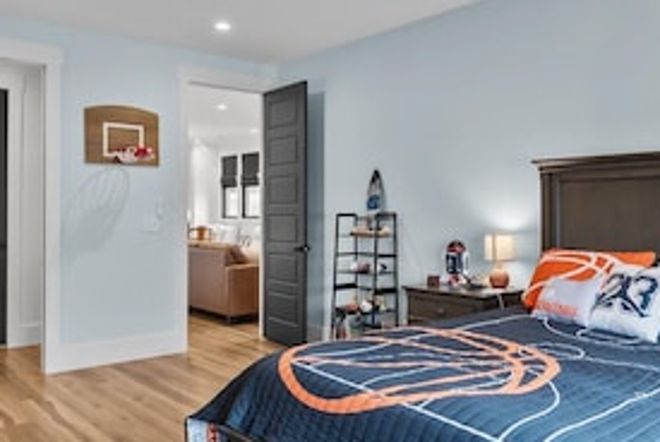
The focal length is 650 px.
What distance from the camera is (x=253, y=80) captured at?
6.41m

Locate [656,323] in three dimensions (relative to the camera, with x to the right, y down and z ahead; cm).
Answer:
(139, 43, 263)

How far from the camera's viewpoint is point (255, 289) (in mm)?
7322

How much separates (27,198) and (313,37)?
122 inches

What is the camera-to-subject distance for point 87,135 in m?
5.47

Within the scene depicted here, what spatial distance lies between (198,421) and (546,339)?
1.42m

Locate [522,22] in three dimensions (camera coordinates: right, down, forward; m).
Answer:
(1.31, -1.34, 4.23)

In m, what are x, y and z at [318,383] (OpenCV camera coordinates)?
(-0.03, 0.53, 2.16)

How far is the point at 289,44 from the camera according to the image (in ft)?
18.9

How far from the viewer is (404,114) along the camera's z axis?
5194mm

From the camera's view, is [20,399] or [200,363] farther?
[200,363]

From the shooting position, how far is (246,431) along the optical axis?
2.35m

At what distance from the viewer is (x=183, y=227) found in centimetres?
596

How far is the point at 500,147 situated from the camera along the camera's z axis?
441 cm

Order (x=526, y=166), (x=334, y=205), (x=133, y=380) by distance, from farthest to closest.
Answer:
(x=334, y=205) → (x=133, y=380) → (x=526, y=166)

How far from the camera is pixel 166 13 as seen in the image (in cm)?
492

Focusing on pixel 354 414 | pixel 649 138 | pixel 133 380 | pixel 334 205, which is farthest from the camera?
pixel 334 205

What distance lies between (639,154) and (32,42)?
4.42 m

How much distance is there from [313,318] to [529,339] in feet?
11.7

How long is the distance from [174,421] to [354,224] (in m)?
2.39

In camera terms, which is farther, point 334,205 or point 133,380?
point 334,205

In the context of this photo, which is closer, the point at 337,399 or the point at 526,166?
the point at 337,399

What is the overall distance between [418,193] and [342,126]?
3.82 feet
